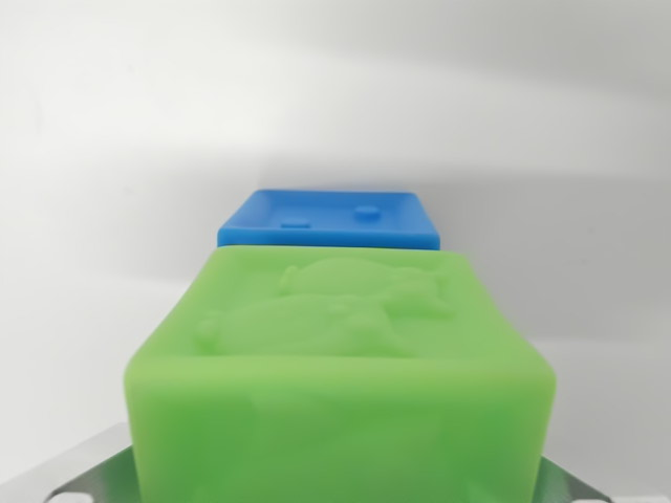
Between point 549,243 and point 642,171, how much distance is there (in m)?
0.036

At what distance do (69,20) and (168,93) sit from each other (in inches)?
1.38

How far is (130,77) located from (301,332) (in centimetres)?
12.6

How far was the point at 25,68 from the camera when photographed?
16.6 cm

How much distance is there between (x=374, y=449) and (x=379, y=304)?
0.074 ft

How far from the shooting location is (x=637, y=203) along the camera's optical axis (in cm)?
17.5

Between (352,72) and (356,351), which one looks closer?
(356,351)

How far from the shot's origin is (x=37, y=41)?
164 mm

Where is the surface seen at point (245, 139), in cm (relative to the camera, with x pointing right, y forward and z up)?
(-3.1, 17.1, 3.7)

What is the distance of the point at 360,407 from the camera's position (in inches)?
2.81

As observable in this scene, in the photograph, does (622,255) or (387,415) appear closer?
(387,415)

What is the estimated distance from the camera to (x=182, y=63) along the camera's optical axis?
165 mm

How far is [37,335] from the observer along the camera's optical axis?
0.629 ft

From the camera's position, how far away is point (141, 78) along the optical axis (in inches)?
6.55

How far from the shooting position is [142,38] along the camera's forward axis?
163 millimetres

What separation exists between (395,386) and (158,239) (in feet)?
0.433

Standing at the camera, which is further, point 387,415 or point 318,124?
point 318,124

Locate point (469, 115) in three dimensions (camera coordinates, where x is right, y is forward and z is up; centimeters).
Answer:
(4.0, 16.8, 4.3)

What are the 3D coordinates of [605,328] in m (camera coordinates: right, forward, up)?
(0.092, 0.187, -0.026)

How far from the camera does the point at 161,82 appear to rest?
0.167 m

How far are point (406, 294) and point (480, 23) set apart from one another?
0.109m
